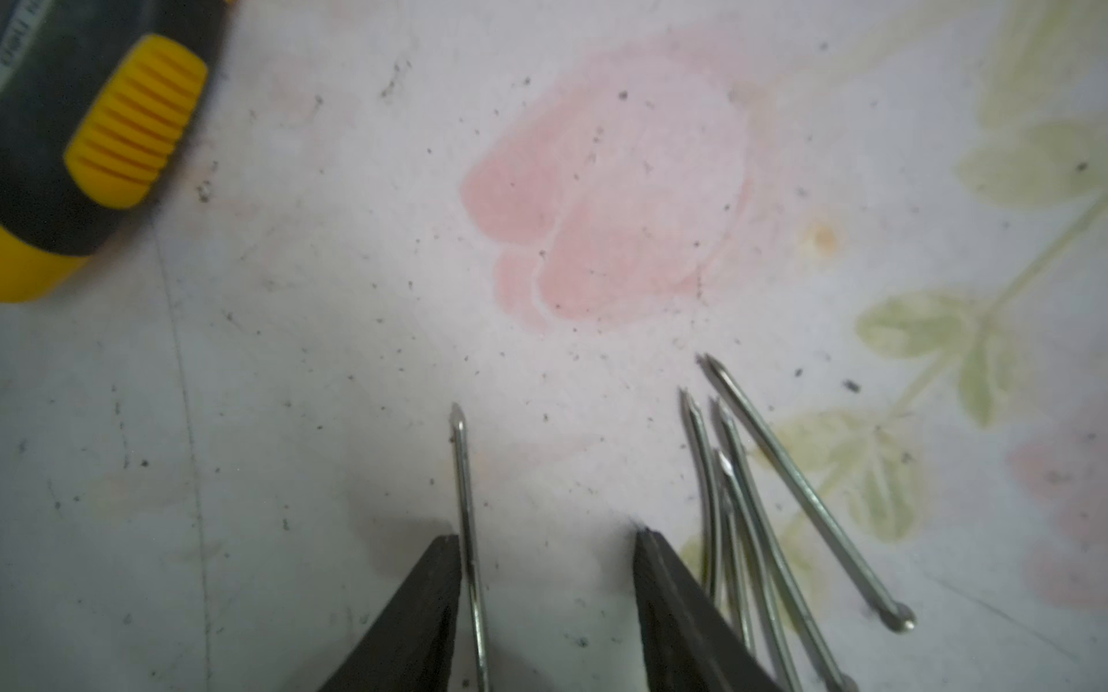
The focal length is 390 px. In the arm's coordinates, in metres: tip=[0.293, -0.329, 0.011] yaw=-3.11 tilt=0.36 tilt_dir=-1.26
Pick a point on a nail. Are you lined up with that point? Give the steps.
Nail: pixel (471, 563)
Where the gripper would land: (548, 546)
Gap right in the picture ~ -0.020 m
Gap up in the picture ~ -0.004 m
Picture right, in the arm's axes = (cos(yaw), sin(yaw)) = (cos(-3.11), sin(-3.11)) = (-1.000, -0.032)
Picture up, in the arm's axes = (-sin(yaw), cos(yaw)) = (0.032, -1.000)
Move = gap right * picture right + gap up * picture up = -0.020 * (-1.000, -0.032) + (-0.004) * (0.032, -1.000) = (0.020, 0.005) m
New position = tip + move = (0.293, -0.329) + (0.020, 0.005) = (0.313, -0.324) m
Length of the move = sqrt(0.020**2 + 0.005**2) = 0.021 m
Lined up (within 0.02 m)? 0.021 >= 0.02, so no
